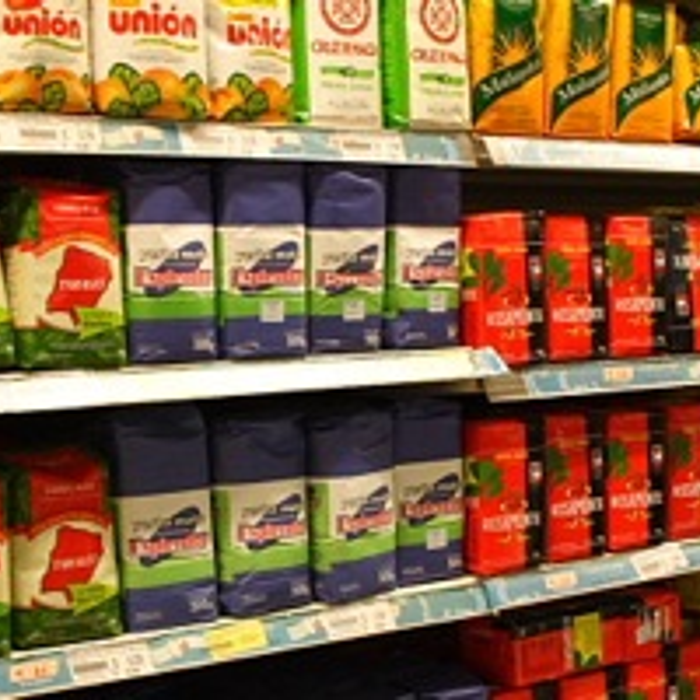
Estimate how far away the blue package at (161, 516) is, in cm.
178.4
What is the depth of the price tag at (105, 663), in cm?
171.3
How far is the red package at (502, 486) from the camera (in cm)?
206.2
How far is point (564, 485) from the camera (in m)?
2.131
